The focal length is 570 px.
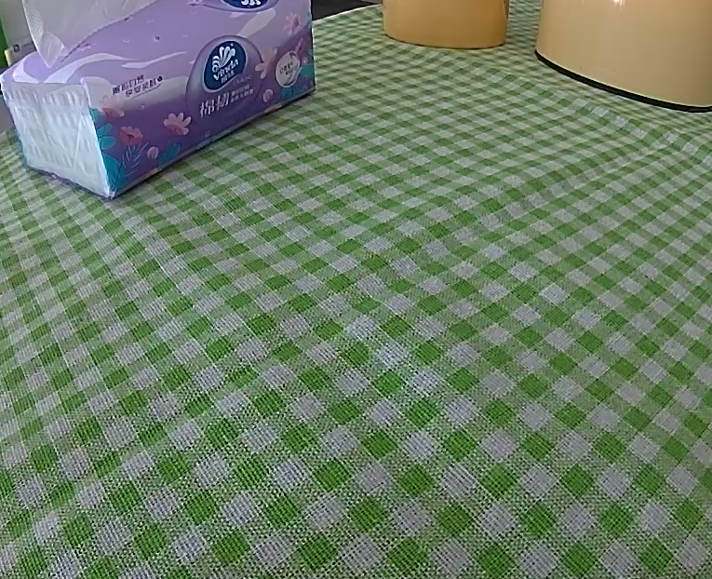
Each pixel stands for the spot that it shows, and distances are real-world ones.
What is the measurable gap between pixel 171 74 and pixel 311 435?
6.47 inches

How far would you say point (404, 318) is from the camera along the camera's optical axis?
0.17m

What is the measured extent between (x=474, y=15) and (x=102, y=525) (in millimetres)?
369

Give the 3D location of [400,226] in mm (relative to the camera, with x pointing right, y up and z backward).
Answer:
(16, 23, -205)

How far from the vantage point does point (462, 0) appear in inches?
13.71

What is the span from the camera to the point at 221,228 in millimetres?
209

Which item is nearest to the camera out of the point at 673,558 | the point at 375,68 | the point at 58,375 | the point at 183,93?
the point at 673,558

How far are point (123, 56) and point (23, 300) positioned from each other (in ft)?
0.34

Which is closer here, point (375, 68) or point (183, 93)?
point (183, 93)

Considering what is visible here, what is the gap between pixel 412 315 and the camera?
17.0 centimetres

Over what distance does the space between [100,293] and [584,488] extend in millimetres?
164

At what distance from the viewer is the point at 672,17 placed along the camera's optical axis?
28.0 centimetres

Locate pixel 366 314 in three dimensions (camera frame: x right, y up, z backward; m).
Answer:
(0.003, -0.007, -0.170)

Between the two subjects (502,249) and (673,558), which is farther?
(502,249)

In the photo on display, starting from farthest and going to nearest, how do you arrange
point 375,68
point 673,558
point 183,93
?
point 375,68 > point 183,93 > point 673,558

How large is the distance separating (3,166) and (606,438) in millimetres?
335

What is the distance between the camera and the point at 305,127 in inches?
10.60

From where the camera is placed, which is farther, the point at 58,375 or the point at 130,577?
the point at 58,375

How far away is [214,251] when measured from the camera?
7.78 inches

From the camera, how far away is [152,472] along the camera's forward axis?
130 mm

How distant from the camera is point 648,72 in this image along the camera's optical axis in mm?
306

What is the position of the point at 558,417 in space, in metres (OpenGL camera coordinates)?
(0.053, -0.032, -0.139)
